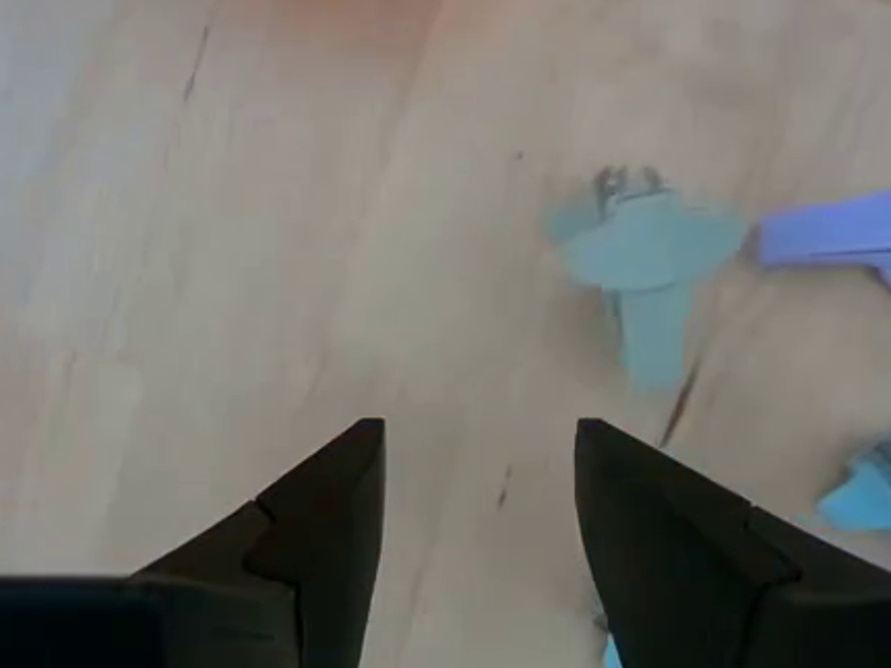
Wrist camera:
forward gap from the fingertips along the gripper's pointing direction to the pale staple removers at (637, 265) ... 44 mm
the pale staple removers at (637, 265) lateral side vs the fingertips ... right
the pale staple removers at (637, 265) above/below tool axis (wrist cam) ... 19 mm up
